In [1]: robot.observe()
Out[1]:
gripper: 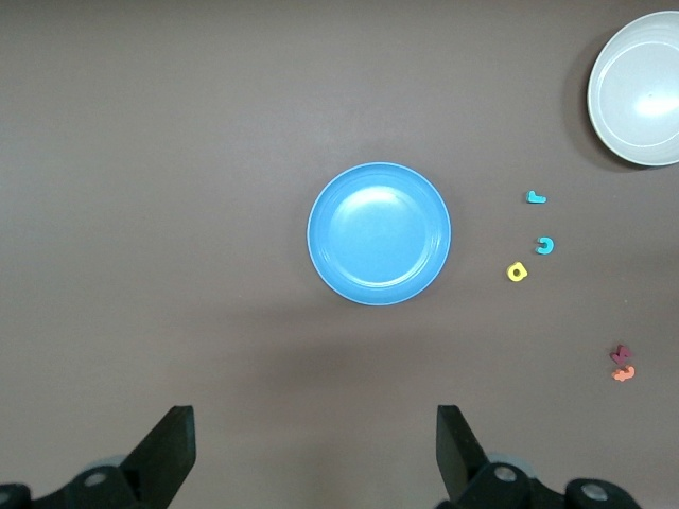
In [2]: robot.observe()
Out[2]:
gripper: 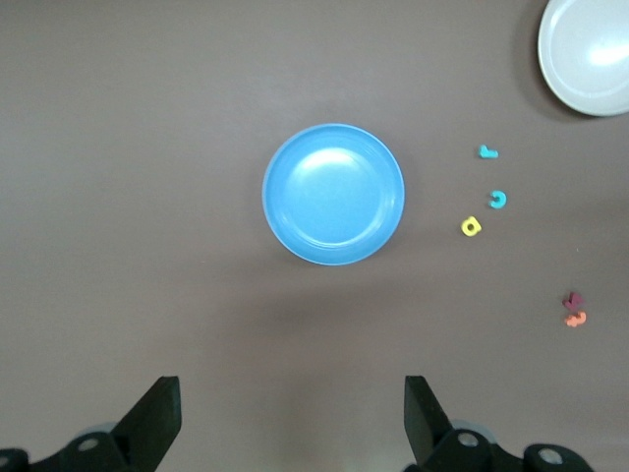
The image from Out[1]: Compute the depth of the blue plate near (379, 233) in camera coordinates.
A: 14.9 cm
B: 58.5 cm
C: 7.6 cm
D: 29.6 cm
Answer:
B
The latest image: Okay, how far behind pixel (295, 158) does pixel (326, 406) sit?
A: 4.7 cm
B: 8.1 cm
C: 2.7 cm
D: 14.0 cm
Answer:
B
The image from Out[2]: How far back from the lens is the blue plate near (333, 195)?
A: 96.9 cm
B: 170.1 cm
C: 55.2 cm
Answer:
C
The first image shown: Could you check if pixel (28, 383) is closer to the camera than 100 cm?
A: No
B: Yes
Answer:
B
